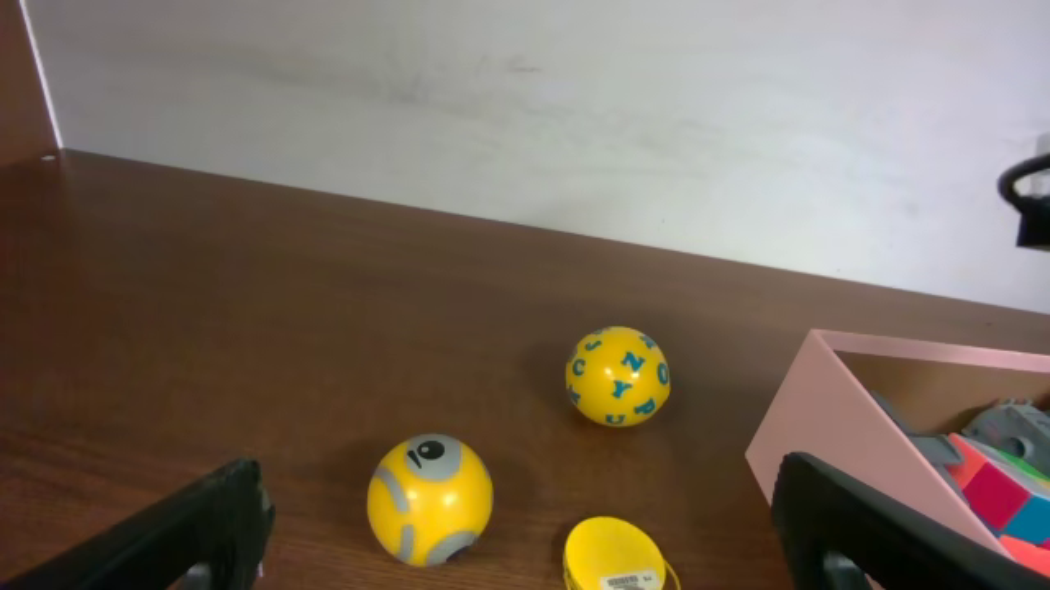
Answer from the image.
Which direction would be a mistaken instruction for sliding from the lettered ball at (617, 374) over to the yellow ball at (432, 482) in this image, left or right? Right.
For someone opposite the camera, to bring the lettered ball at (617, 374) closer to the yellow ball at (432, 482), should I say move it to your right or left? Right.
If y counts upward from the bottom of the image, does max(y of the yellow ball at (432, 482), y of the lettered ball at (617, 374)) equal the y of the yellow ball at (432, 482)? No.
